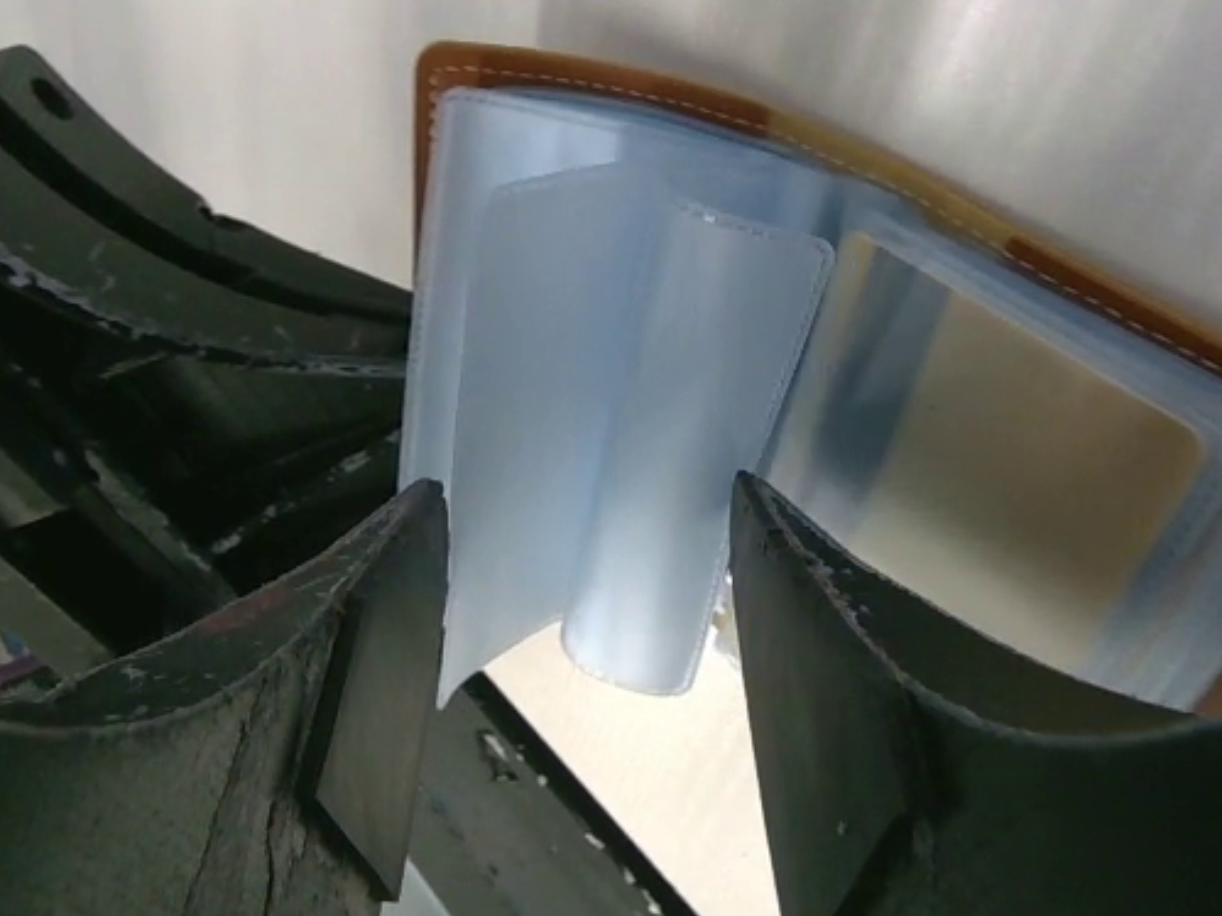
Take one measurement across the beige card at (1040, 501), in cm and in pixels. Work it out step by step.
Physical size: about 3.6 cm
Endpoints: (900, 421), (1142, 560)
Size in pixels = sqrt((1142 - 900)^2 + (560 - 421)^2) = 279 px
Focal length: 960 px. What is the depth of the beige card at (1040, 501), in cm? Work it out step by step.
Distance = focal length * physical size / size in pixels = 960 * 3.6 / 279 = 12.4 cm
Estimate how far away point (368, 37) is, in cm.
23.1
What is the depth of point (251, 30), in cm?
27.4
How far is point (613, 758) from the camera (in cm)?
24.9
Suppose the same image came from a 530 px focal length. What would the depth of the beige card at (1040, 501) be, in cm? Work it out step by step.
Distance = focal length * physical size / size in pixels = 530 * 3.6 / 279 = 6.8 cm
